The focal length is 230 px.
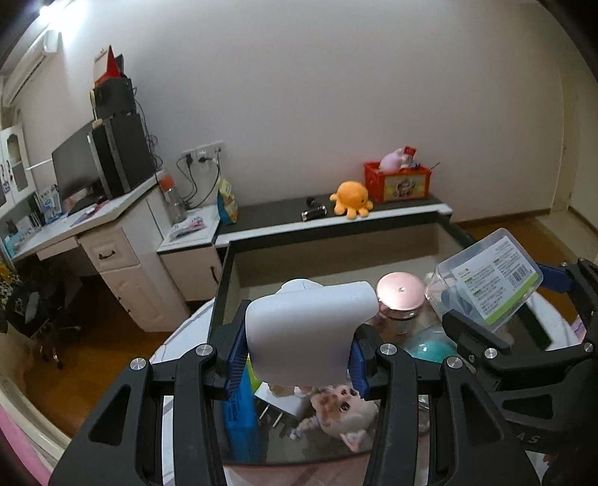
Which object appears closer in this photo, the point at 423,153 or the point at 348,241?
the point at 348,241

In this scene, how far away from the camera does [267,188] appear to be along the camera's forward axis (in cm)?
121.2

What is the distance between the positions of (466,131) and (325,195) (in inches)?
43.08

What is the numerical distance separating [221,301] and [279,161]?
1.06 metres

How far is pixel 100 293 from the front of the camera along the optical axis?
1366mm

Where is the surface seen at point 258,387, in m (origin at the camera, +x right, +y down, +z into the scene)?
(-0.027, 0.109, 0.152)

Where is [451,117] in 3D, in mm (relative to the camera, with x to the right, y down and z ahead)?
(985, -797, 1012)

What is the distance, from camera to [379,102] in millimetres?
985

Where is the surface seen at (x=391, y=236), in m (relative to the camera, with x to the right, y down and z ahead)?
(0.124, -0.012, 0.273)

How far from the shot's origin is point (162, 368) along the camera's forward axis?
0.07 metres

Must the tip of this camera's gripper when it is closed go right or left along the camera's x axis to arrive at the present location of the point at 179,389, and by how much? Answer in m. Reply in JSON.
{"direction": "left", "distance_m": 0.034}

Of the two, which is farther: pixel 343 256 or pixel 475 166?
pixel 475 166

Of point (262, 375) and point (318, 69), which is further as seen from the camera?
point (318, 69)

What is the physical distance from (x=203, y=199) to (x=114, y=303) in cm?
105.8

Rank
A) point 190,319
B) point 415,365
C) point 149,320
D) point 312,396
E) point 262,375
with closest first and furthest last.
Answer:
1. point 415,365
2. point 262,375
3. point 312,396
4. point 190,319
5. point 149,320

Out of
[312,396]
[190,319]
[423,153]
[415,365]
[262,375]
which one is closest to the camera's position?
[415,365]

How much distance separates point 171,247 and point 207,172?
443 mm

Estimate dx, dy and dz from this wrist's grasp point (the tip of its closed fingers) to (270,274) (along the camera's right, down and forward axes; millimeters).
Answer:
(-28, 0, 147)

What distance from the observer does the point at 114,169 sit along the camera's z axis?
742 mm

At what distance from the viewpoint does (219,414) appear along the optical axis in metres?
0.12

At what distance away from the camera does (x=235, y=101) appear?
94.3 cm

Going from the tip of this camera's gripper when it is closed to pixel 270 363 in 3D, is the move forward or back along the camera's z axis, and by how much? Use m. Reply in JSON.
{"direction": "back", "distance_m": 0.042}

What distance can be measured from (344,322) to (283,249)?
191mm

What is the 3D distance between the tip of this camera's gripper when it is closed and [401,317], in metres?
0.09

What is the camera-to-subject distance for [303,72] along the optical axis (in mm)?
887

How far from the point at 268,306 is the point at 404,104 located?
1356mm

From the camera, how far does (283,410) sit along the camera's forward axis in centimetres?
13.3
